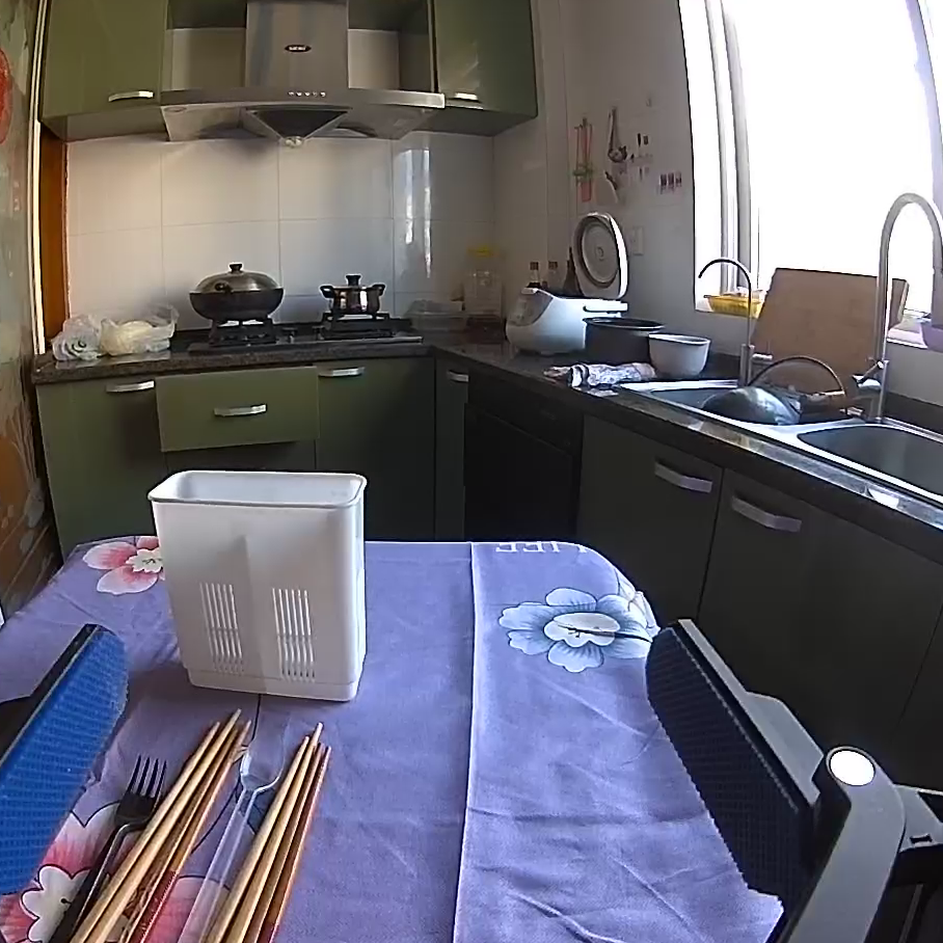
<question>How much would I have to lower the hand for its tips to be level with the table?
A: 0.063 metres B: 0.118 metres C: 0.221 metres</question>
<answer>C</answer>
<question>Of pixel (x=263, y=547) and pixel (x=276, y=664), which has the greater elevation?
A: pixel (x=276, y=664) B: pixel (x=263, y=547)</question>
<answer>B</answer>
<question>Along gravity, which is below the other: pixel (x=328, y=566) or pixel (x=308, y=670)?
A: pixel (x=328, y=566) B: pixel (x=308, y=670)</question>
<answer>B</answer>
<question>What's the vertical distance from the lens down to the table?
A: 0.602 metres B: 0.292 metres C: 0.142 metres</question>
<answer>B</answer>
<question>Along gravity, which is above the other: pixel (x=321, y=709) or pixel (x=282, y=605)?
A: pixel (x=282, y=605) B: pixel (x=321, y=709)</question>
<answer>A</answer>
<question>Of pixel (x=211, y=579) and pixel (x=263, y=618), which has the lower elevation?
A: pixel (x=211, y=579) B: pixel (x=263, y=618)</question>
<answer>B</answer>
